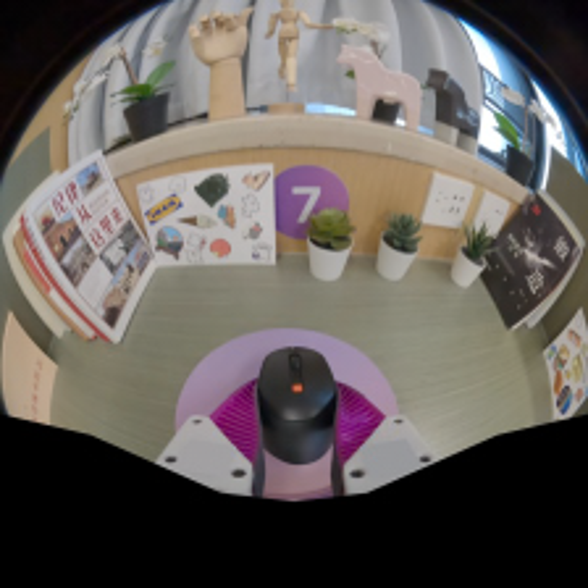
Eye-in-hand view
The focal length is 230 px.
Can you tell how far the spot at pixel <450, 153> is from the camera? Report lengths in metres. Reply in plain English.
=> Roughly 0.220 meters.
Tell me if the spot at pixel <389, 455> is farther away than the spot at pixel <232, 150>. Yes or no?
=> No
I want to know how far the spot at pixel <221, 473> is from the camera. Report lengths in metres. Reply in plain English.
=> It's 0.060 meters away.
Identify whichever of the spot at pixel <345, 122> and the spot at pixel <400, 169> lies farther from the camera. Reply in plain English.
=> The spot at pixel <400, 169>.
Taking 0.16 meters as the threshold, is the spot at pixel <169, 363> beyond it from the camera? Yes or no?
=> Yes
The spot at pixel <345, 122> and the spot at pixel <400, 169>: distance? Report lengths in metres. Reply in plain English.
=> 0.100 meters or so.
